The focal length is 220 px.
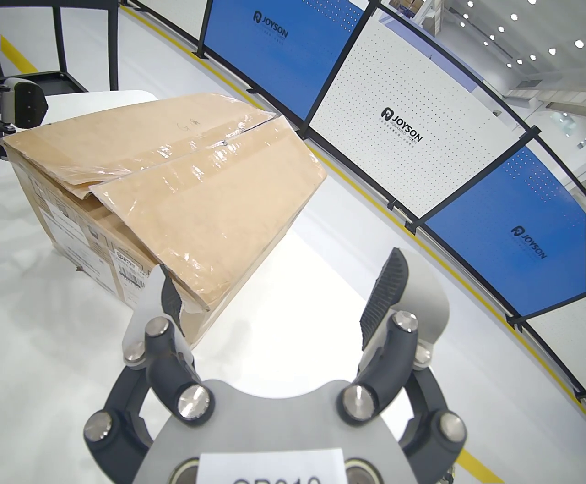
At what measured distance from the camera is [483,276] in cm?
209.3

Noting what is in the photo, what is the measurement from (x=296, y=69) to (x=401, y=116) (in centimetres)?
104.8

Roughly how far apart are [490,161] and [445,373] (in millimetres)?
1647

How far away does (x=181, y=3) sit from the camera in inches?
82.80

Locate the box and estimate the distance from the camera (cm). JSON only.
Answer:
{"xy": [183, 184], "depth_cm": 19.9}

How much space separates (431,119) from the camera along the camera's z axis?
1.72 meters

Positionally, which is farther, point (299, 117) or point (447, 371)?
point (299, 117)

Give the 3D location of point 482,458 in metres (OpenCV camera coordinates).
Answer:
(1.077, 1.166, 1.064)

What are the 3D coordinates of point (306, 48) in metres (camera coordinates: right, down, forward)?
(0.196, -1.692, 1.841)

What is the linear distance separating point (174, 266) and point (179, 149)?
13.2 centimetres

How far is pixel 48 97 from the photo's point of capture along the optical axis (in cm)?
40.9

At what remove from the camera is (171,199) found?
18.5cm

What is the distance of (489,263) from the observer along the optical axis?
2014 millimetres

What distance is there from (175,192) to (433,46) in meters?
2.26

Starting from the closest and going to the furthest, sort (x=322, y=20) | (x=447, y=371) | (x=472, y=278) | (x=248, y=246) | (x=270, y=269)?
1. (x=248, y=246)
2. (x=270, y=269)
3. (x=447, y=371)
4. (x=322, y=20)
5. (x=472, y=278)

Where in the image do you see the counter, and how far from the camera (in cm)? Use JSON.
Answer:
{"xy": [60, 331], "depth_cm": 23.8}

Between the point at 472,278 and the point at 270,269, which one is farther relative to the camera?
the point at 472,278

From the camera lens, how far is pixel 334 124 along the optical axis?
210.2cm

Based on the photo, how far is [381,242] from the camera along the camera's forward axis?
1.81 metres
